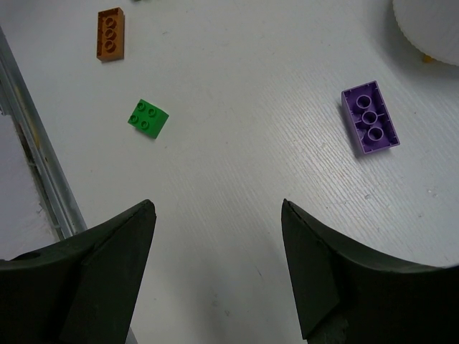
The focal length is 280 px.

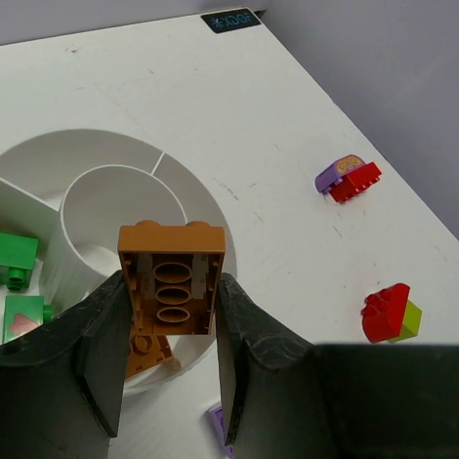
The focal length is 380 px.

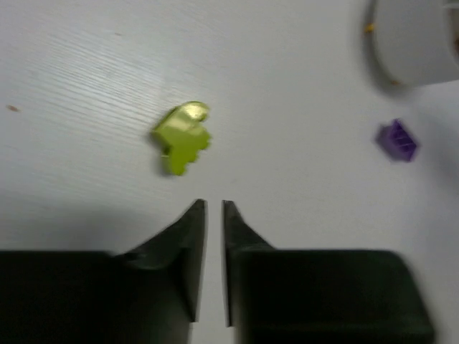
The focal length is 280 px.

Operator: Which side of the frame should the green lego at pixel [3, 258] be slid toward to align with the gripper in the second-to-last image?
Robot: right
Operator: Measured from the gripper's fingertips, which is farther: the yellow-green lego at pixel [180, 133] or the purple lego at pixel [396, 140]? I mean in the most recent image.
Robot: purple lego
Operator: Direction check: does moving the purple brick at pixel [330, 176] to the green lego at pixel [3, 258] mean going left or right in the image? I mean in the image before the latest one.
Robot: left
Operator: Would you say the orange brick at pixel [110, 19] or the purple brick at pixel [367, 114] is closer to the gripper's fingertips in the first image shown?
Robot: purple brick
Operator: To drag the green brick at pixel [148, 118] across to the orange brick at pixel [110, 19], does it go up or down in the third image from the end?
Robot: up
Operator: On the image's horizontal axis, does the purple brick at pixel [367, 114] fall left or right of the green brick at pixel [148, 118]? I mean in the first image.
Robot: right
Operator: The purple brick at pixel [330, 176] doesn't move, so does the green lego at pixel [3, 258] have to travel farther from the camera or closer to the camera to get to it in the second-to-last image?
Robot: farther
